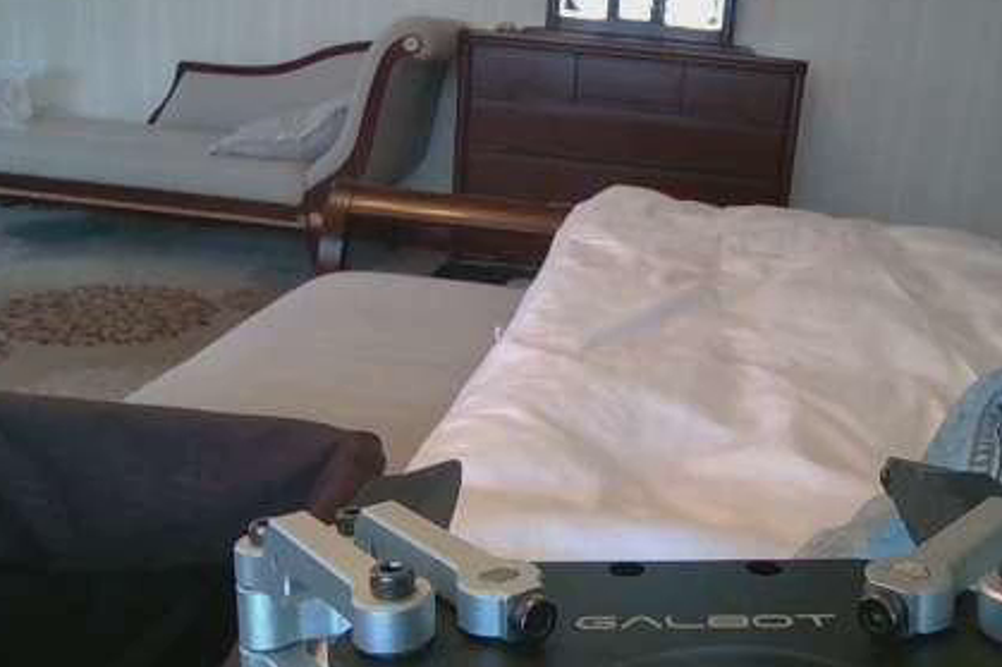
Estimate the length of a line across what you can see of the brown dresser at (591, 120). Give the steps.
Physical span ~ 114.5 cm
Opposite edges: (460, 110), (796, 138)
Span in pixels = sqrt((796 - 460)**2 + (138 - 110)**2) = 337 px
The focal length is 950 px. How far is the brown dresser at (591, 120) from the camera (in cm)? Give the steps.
Depth = focal length * physical span / span in pixels = 950 * 114.5 / 337 = 322.8 cm
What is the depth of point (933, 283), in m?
1.31
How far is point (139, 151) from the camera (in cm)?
305.6
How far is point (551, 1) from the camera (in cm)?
355.2
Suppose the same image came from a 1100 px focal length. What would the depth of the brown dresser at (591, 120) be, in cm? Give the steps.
Depth = focal length * physical span / span in pixels = 1100 * 114.5 / 337 = 373.7 cm
